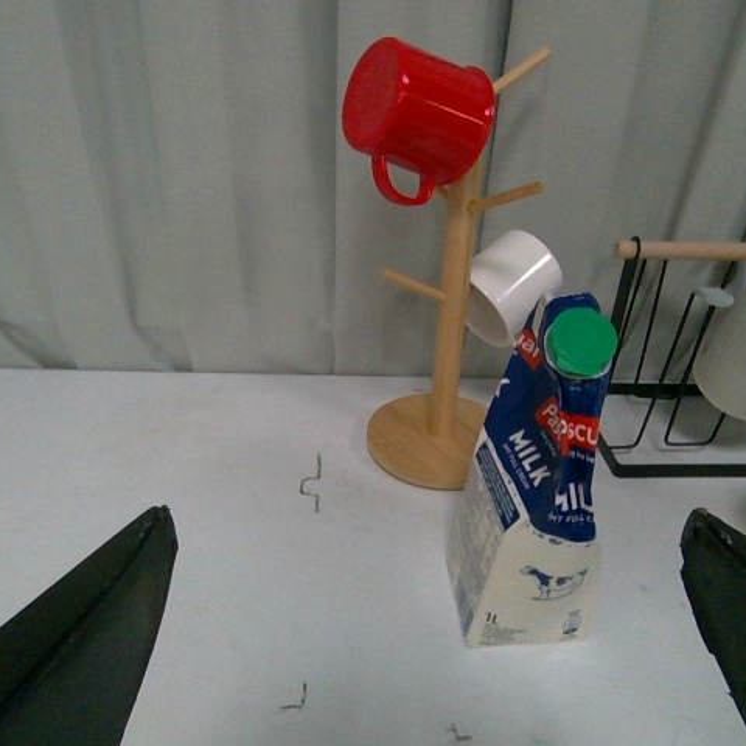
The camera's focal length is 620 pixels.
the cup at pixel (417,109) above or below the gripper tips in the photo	Above
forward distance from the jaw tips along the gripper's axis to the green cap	17.7 centimeters
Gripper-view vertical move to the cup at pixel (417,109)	Up
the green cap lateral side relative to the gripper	Right
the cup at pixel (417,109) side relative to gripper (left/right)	Right
